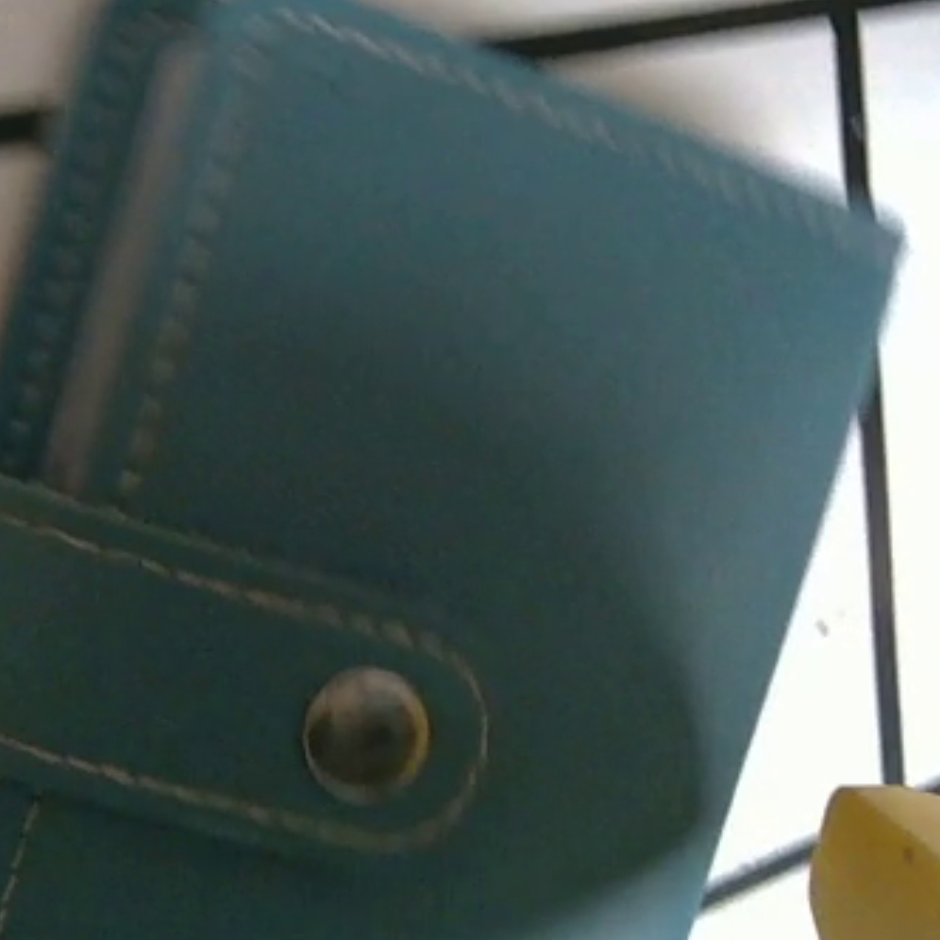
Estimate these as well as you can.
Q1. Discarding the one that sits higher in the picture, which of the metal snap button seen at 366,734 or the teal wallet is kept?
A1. the metal snap button

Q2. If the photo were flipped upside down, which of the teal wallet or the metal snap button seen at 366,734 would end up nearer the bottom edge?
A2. the teal wallet

